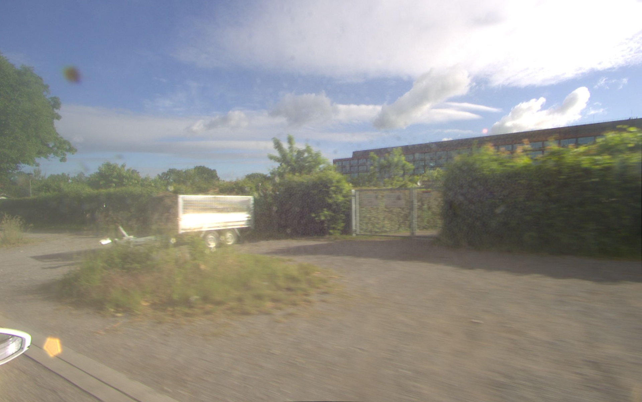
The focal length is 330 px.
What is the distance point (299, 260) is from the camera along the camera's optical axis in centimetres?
689

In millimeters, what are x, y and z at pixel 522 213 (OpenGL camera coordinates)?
(4467, -129, -7293)

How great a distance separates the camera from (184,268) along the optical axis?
5722 mm

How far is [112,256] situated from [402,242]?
23.2 ft

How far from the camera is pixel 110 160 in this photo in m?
21.7

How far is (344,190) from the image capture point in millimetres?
10622

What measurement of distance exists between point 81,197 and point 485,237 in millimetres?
21895

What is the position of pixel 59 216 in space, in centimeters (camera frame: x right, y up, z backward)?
(-1750, -60, -2188)

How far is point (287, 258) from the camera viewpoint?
704 centimetres

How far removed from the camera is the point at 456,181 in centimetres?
804

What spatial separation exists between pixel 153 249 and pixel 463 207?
6902mm

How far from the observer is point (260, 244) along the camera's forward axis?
9.99 meters

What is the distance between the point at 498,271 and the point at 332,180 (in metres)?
5.80

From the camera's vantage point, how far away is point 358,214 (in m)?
11.4

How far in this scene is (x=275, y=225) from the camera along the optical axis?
12.3 m

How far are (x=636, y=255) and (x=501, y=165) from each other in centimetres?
312

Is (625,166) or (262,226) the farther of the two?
(262,226)

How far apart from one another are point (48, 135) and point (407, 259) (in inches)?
1223

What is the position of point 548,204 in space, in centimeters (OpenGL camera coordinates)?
(489, 5, -707)

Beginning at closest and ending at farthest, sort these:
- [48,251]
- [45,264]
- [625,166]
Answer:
[625,166] < [45,264] < [48,251]

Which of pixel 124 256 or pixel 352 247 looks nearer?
pixel 124 256

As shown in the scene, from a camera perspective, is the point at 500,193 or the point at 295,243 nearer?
the point at 500,193

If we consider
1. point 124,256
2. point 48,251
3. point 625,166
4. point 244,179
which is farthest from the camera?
point 244,179
